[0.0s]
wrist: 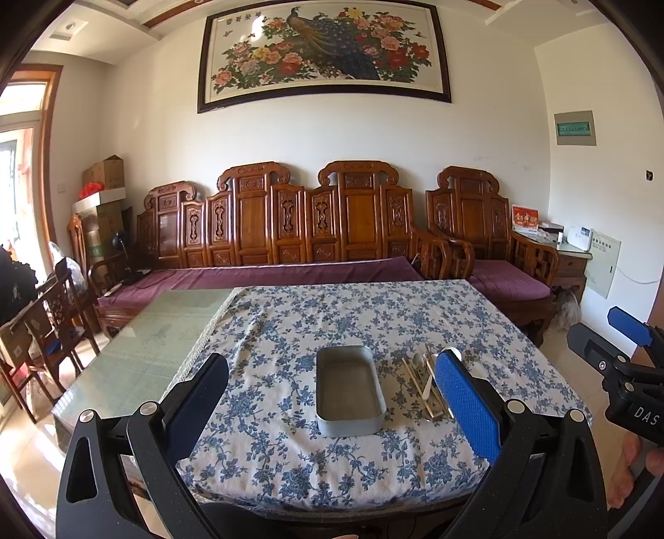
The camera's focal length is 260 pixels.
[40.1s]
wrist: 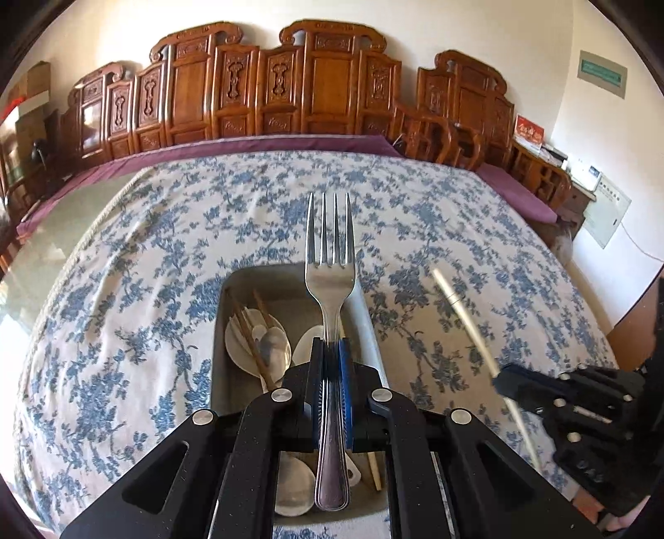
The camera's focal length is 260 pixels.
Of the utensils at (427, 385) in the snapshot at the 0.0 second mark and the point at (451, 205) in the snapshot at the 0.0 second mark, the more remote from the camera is the point at (451, 205) in the snapshot at the 0.0 second mark.
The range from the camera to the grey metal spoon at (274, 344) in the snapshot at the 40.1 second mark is twenty-one centimetres.
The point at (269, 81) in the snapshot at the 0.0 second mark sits one hundred thirty-one centimetres from the camera.
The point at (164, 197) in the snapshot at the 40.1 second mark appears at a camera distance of forty centimetres.
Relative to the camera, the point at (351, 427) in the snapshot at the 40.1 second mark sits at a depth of seven centimetres.
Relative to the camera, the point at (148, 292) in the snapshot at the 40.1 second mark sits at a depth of twenty-five centimetres.
